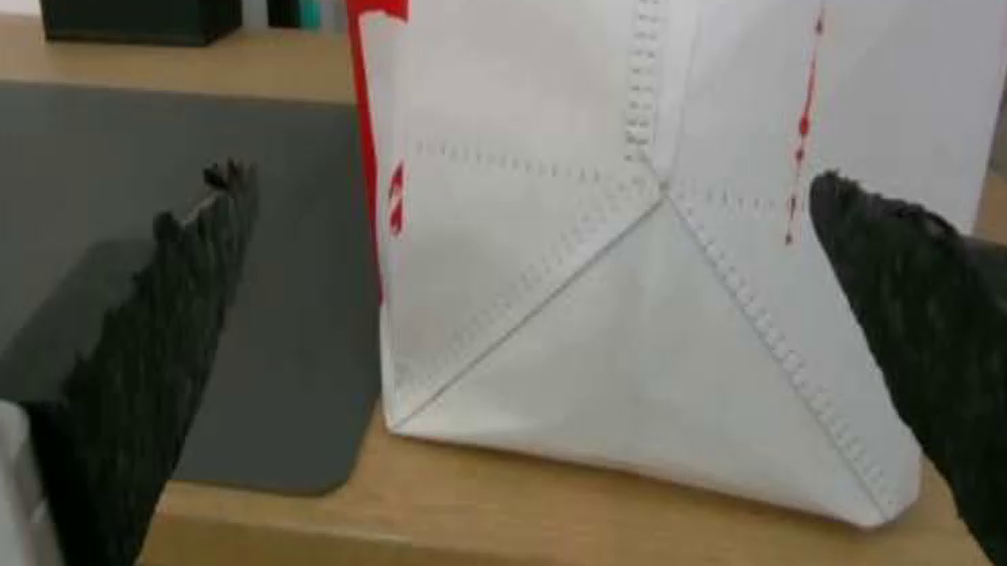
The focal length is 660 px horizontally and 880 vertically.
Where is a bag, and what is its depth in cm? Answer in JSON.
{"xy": [533, 180], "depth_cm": 23.5}
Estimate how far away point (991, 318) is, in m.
0.083
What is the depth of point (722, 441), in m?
0.240
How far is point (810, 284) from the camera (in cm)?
22.1
